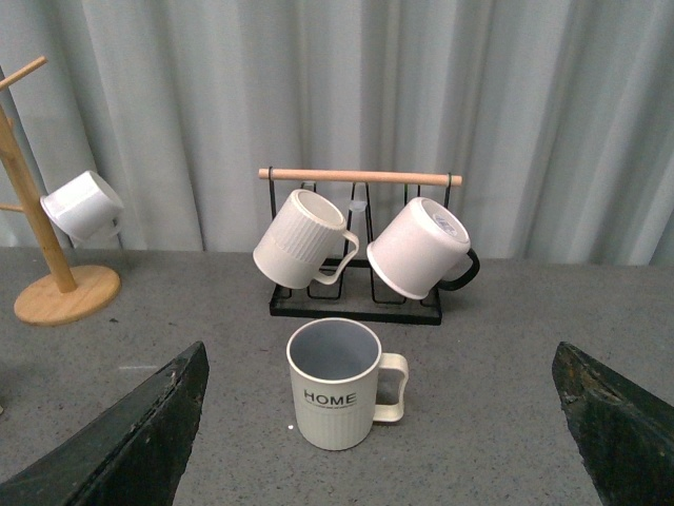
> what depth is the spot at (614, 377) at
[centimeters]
approx. 8.3cm
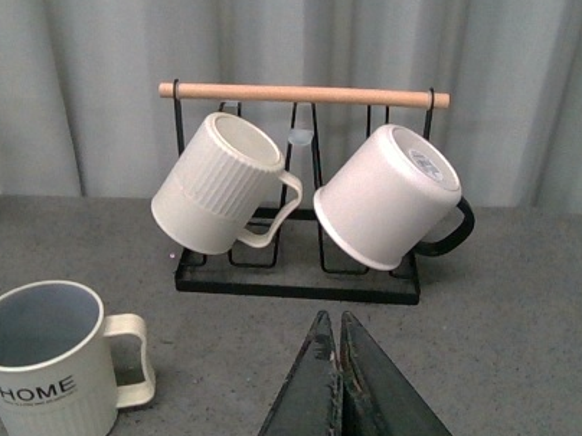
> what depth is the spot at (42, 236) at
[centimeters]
approx. 60.9cm
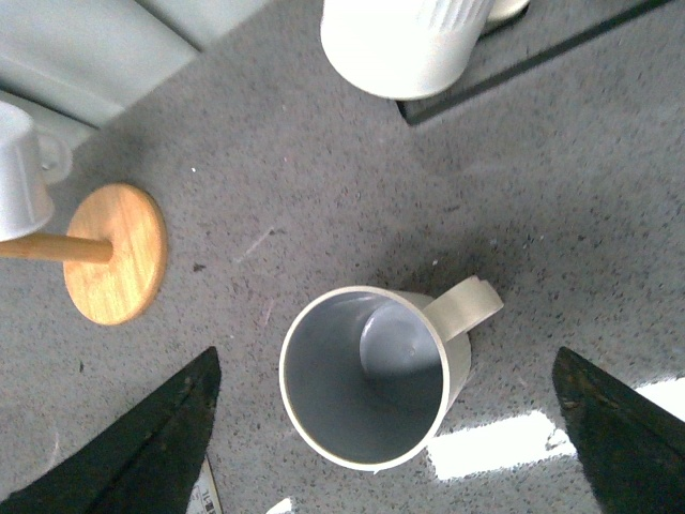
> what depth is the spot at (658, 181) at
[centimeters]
approx. 23.2cm
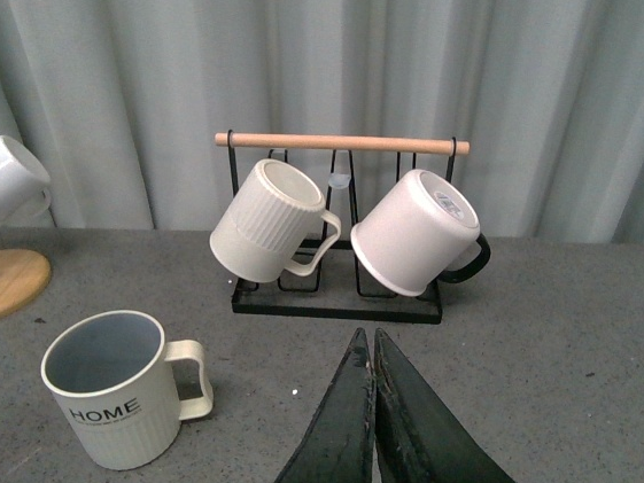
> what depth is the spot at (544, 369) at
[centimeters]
approx. 43.5cm
